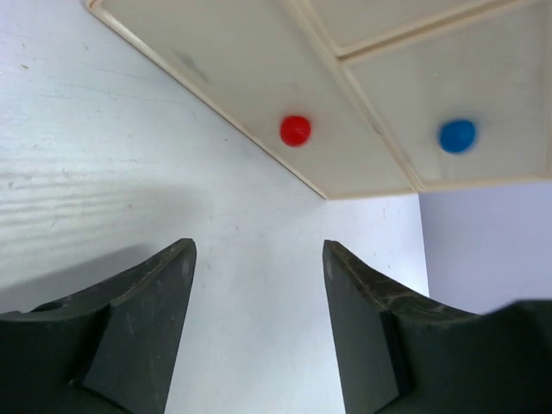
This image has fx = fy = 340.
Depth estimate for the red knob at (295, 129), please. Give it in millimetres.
199 millimetres.
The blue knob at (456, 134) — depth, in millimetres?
180 millimetres.
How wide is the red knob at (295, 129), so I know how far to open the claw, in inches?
0.8 inches.
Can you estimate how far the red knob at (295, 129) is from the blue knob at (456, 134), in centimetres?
8.7 centimetres.
